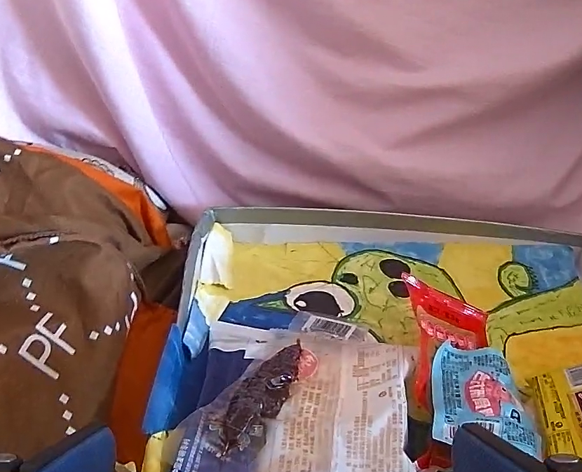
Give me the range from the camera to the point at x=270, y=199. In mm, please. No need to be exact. 459
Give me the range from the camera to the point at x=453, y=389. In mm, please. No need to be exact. 281
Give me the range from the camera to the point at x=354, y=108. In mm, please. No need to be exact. 446
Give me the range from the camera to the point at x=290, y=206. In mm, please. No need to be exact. 463
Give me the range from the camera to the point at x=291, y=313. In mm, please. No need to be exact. 371
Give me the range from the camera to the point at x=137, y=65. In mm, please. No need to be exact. 422
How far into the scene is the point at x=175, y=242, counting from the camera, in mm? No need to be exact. 427
